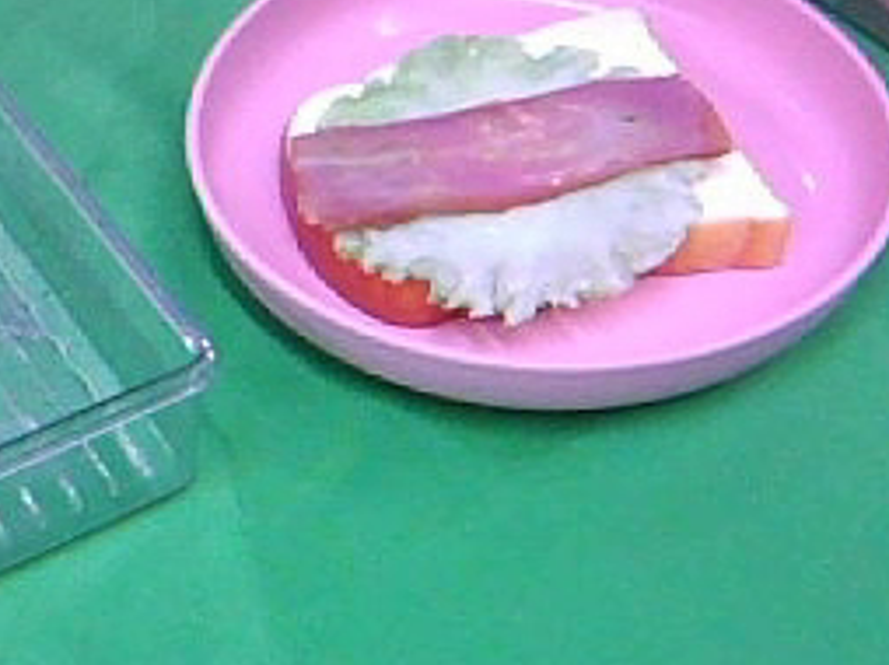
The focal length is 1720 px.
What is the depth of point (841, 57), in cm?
53.2
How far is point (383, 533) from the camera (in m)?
0.454
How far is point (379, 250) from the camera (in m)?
0.490
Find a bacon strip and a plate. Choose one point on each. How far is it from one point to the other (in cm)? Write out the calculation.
Bacon strip: at (502, 155), depth ≈ 50.3 cm
Plate: at (806, 103), depth ≈ 53.8 cm
Gap across the image ≈ 10.2 cm
Depth gap = 53.8 - 50.3 = 3.5 cm
Total distance = √(gap across the image² + depth gap²) = √(10.2² + 3.5²) = 10.8 cm
